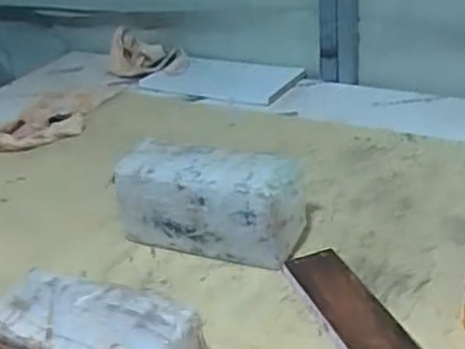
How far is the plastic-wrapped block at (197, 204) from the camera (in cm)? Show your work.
Edge pixels: (115, 191), (306, 213)
Actual span: about 22.5 cm
Apparent span = sqrt((306 - 115)^2 + (213 - 191)^2) = 192 px
Focal length: about 680 px
Distance from the camera = focal length * actual span / apparent span = 680 * 22.5 / 192 = 79.7 cm
